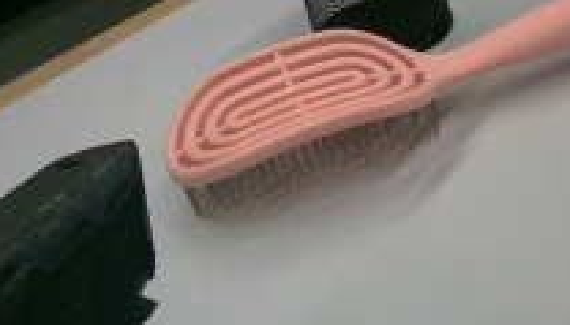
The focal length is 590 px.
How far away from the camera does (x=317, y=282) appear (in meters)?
0.208

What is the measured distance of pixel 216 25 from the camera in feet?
1.487

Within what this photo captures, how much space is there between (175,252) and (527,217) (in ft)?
0.454

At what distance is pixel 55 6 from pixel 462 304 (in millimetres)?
1802

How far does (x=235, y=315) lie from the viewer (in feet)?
0.681

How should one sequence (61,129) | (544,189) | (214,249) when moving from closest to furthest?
(544,189)
(214,249)
(61,129)

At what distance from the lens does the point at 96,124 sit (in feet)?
1.219

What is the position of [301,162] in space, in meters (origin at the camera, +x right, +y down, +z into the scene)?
(0.008, 0.000, 0.259)

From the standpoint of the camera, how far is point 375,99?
0.239 meters

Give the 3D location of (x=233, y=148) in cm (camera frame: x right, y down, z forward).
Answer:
(-1.9, -0.5, 23.9)

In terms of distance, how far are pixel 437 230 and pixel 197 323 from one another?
0.091 metres

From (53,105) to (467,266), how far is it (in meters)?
0.316

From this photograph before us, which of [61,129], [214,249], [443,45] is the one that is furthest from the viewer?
[61,129]

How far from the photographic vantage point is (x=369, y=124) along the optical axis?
25.9 centimetres

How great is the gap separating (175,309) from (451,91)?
164 millimetres

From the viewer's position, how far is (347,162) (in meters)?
0.263

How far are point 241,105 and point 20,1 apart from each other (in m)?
1.653

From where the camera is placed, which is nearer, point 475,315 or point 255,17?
point 475,315

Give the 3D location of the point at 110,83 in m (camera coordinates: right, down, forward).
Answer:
(-0.113, -0.052, 0.418)

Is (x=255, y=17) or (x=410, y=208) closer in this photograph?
(x=410, y=208)

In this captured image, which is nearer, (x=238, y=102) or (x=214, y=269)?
(x=214, y=269)

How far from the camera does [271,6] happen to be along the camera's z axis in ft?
1.490

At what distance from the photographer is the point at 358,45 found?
275 mm
